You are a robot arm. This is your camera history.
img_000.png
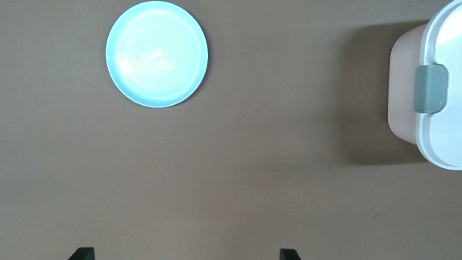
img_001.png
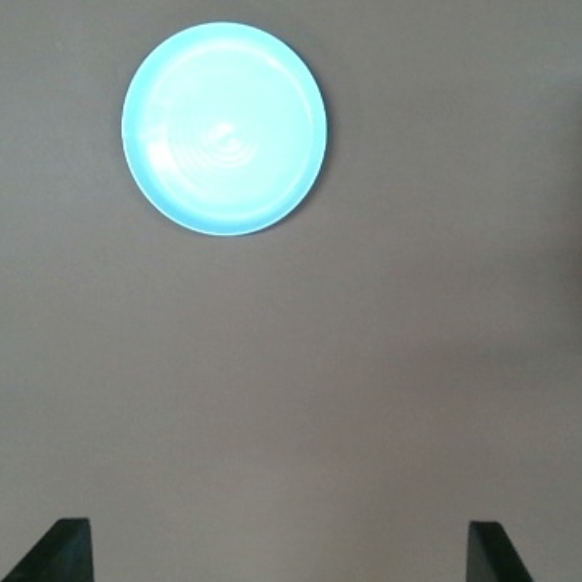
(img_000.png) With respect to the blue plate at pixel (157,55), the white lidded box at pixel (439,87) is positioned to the right in the frame.
